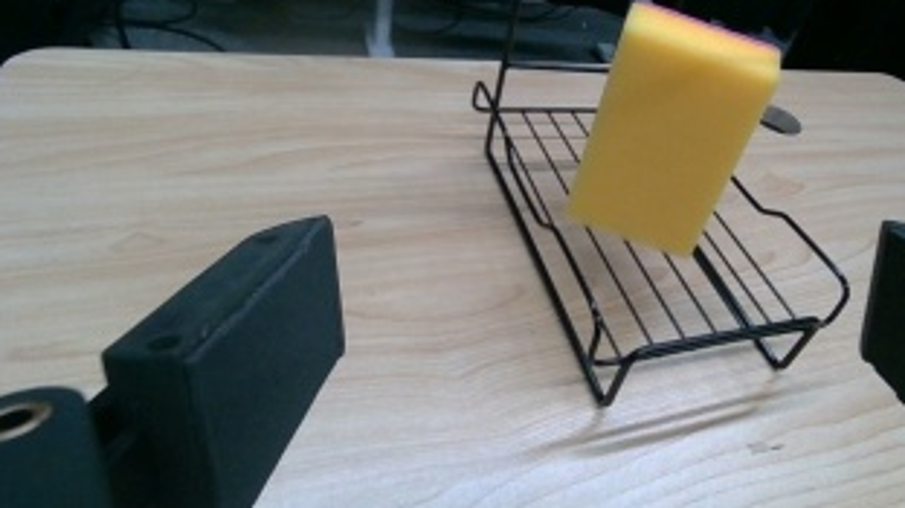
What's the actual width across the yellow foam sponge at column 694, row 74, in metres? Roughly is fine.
approximately 0.07 metres
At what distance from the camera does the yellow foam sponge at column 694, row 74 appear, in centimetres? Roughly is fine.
approximately 27 centimetres
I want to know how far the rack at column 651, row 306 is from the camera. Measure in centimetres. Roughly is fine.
approximately 34 centimetres
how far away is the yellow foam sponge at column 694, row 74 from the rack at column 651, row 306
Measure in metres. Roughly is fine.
approximately 0.14 metres
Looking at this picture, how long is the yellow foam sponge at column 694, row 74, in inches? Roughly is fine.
approximately 4 inches
